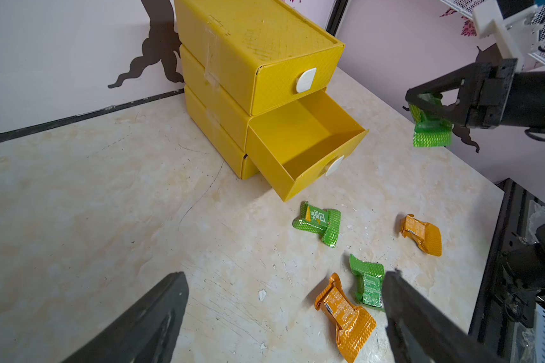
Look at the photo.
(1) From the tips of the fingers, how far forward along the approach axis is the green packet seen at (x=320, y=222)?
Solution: 23.2 cm
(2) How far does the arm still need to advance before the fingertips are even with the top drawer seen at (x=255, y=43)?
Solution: 25.5 cm
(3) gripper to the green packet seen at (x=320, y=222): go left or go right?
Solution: right
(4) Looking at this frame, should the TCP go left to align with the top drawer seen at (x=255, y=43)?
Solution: yep
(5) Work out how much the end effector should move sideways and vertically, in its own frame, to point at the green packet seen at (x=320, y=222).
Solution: right by 7.3 cm, then down by 16.9 cm
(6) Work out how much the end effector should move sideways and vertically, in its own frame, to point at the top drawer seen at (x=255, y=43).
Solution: left by 3.2 cm, then up by 9.4 cm
